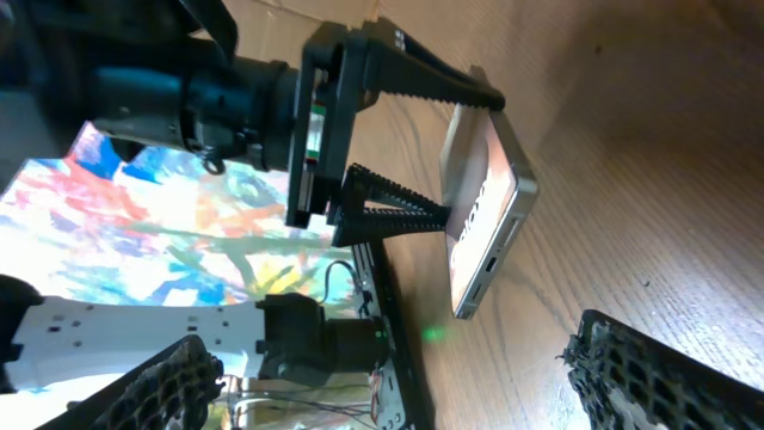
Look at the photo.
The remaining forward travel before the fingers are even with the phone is 9.0 centimeters.
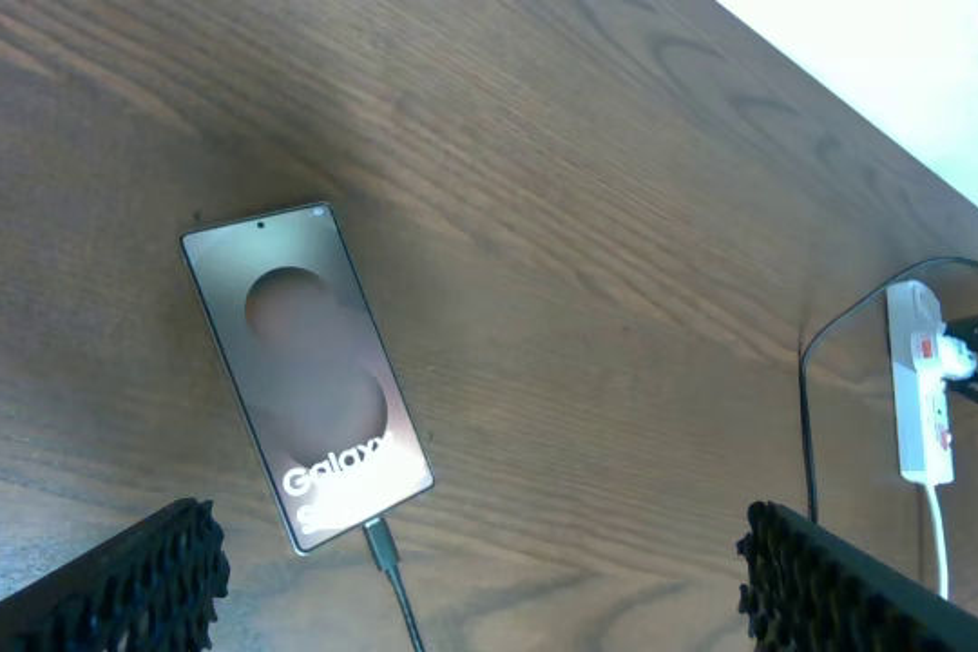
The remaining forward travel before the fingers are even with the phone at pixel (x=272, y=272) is 20.0 centimeters.
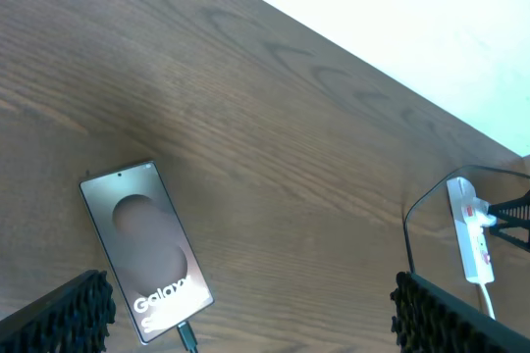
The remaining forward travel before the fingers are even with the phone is 17.1 centimeters.
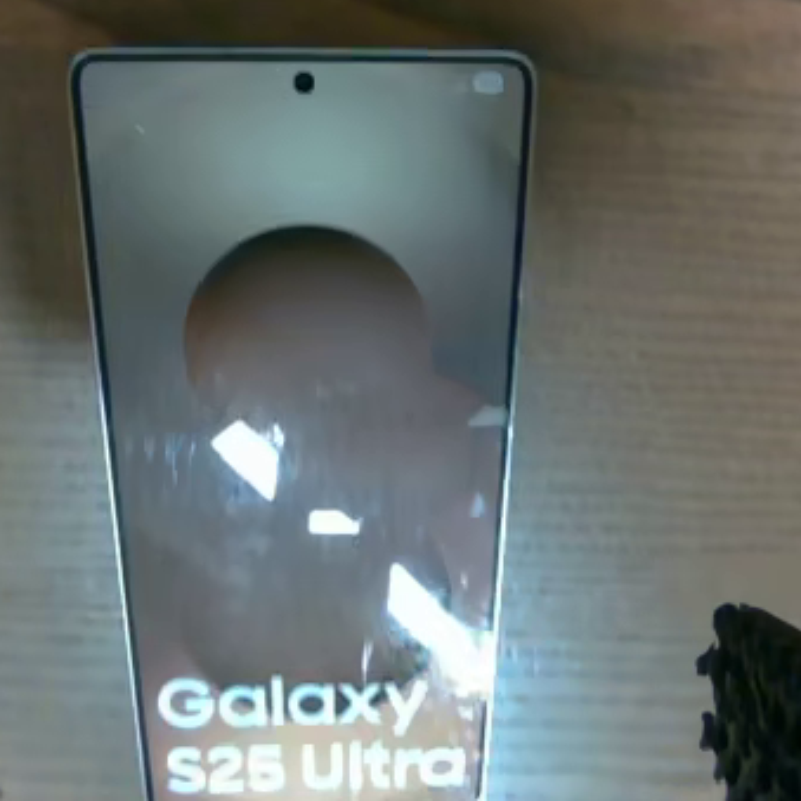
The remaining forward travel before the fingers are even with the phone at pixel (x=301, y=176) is 6.0 centimeters.
